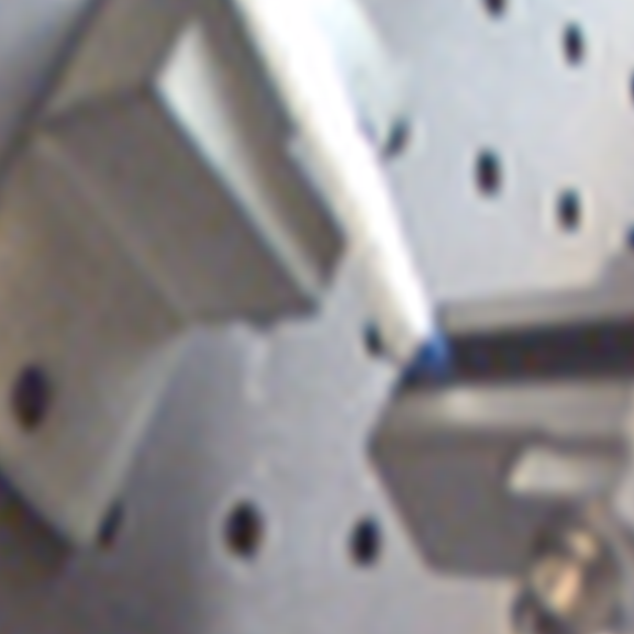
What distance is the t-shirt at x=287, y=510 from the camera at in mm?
The camera can't see the t-shirt from here.
Which one is closer to the lens, point x=483, y=172 or point x=16, y=317, in this image?
point x=16, y=317
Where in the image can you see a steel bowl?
I don't see the steel bowl anywhere in the frame.
